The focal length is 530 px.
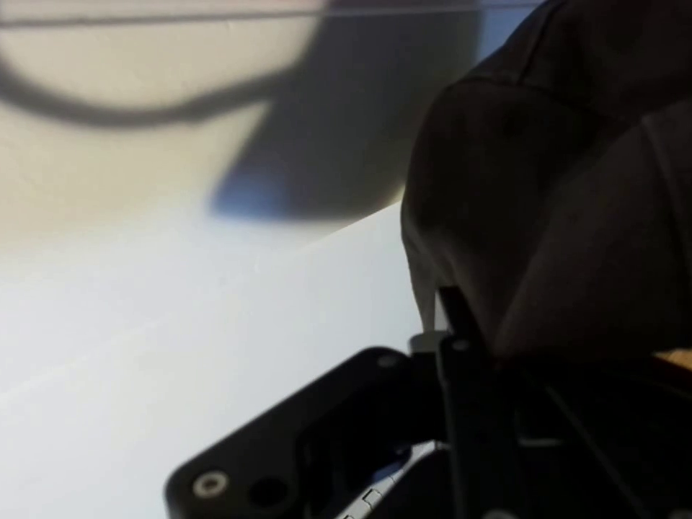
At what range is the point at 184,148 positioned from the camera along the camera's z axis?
0.522 feet

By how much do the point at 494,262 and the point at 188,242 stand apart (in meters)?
0.101

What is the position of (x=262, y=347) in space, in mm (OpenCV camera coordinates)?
(-41, 43, 261)

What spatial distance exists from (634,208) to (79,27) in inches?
5.05

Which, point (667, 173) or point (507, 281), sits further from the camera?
point (507, 281)

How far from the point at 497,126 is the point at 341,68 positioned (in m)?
0.068

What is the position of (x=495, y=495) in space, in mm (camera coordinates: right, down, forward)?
(21, 33, 72)

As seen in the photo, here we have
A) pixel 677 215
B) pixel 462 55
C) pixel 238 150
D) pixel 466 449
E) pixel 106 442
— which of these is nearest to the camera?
pixel 466 449

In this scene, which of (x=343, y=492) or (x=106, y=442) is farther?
(x=106, y=442)

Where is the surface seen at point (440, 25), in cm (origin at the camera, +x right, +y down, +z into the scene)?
(4.0, -10.0, 22.5)

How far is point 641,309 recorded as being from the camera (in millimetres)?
112

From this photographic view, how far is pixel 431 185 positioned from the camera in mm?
165

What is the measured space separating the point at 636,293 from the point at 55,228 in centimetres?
14.3

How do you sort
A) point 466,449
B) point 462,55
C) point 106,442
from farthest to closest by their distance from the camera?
1. point 462,55
2. point 106,442
3. point 466,449

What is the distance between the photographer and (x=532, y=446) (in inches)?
3.72

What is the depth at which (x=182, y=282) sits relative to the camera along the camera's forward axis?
7.52 inches

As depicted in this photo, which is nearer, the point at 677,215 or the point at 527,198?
the point at 677,215

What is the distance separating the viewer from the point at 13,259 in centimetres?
14.0

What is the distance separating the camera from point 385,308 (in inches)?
14.28

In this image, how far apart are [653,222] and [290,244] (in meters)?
0.149

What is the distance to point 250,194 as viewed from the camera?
0.192 metres

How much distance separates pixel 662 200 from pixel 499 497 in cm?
7.3

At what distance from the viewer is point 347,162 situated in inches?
8.89
